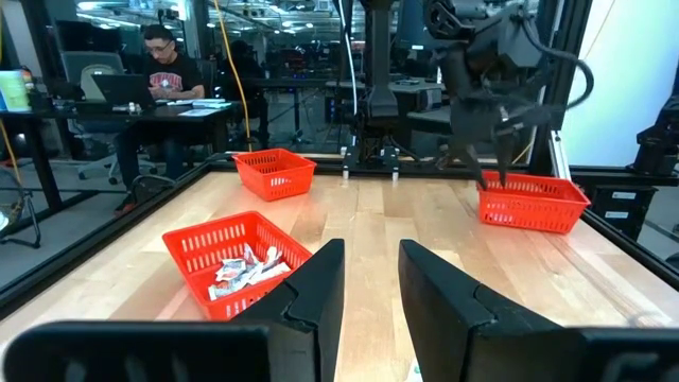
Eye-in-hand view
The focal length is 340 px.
Prompt: Need depth of point [39, 259] from the camera. Measure in m.
Response: 1.89 m

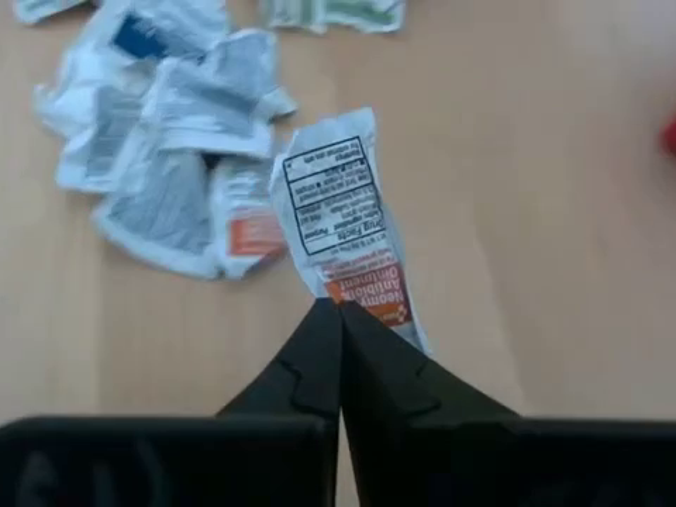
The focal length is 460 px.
Prompt: Need depth of point [37, 171] from the camera. Measure in m.
Response: 0.18 m

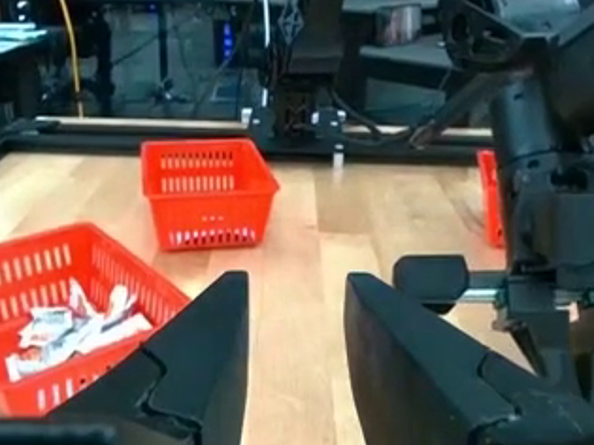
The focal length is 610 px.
Prompt: Need depth of point [161, 185] from the camera. Measure in m.
Response: 0.61 m

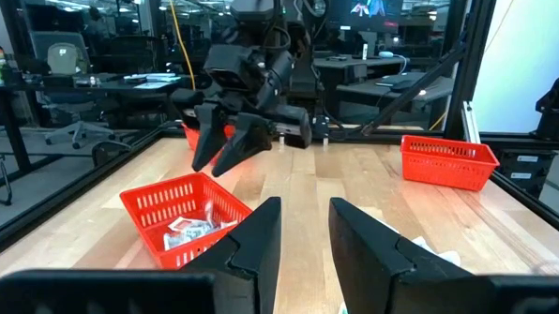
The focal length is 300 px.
Prompt: Need depth of point [25, 127] from the camera. Measure in m.
Response: 3.43 m

